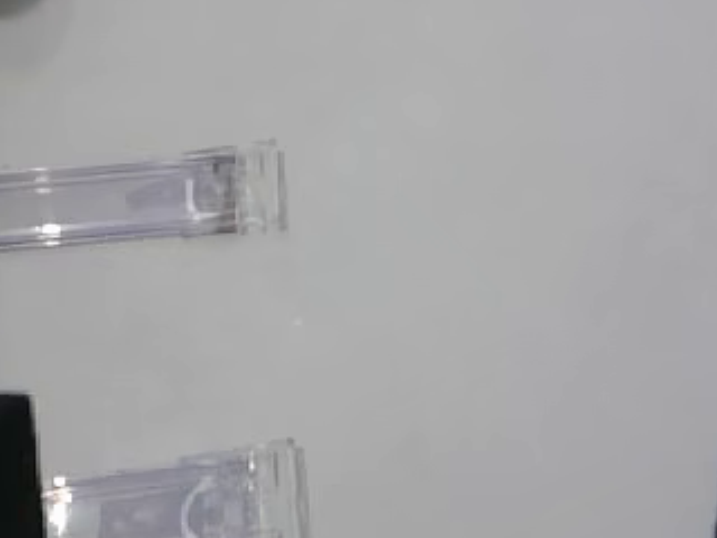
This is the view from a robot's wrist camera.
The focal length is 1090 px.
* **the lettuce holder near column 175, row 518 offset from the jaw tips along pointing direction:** 0.155m
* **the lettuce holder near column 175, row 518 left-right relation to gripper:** left
